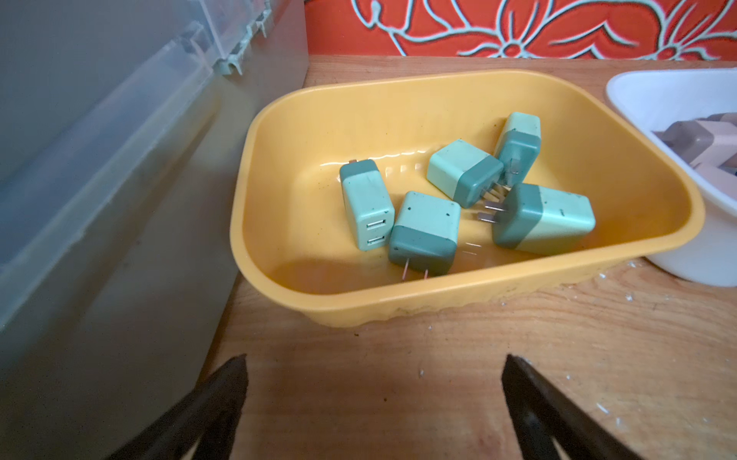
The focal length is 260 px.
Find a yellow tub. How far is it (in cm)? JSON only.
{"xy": [387, 122], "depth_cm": 22.3}
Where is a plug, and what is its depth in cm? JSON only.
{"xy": [369, 209], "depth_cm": 15.9}
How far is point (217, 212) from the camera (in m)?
0.138
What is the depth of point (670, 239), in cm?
11.7
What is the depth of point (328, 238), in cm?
19.3
